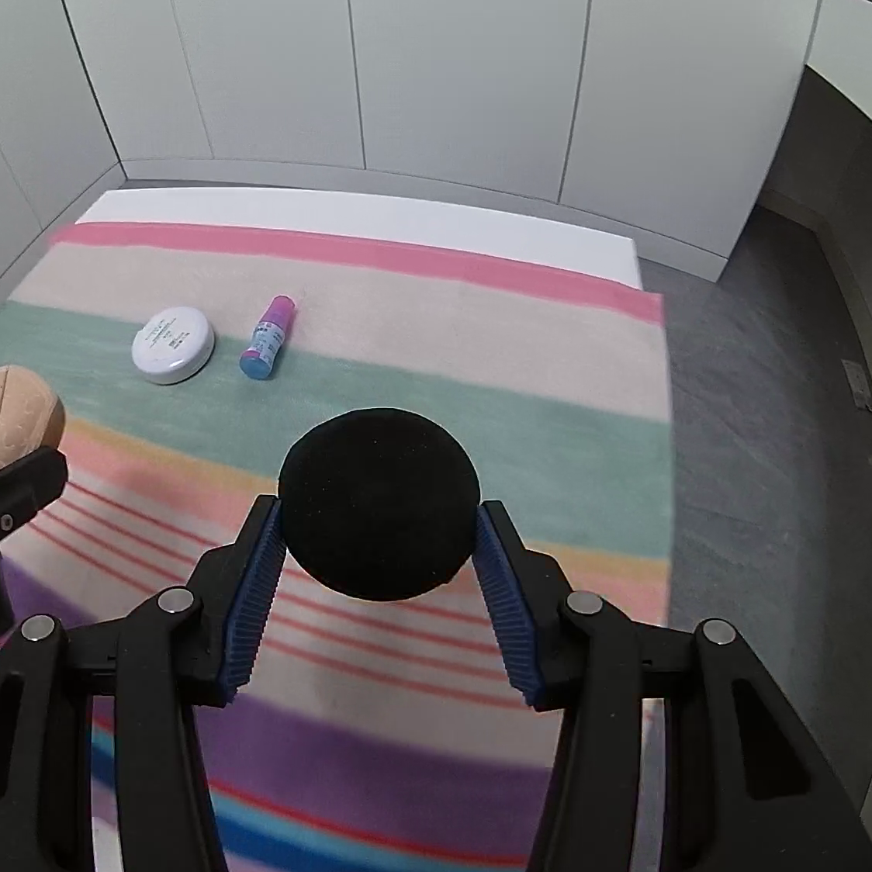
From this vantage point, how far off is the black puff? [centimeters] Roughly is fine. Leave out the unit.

12

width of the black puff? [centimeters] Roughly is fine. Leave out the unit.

5

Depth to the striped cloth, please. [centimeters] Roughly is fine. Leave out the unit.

16

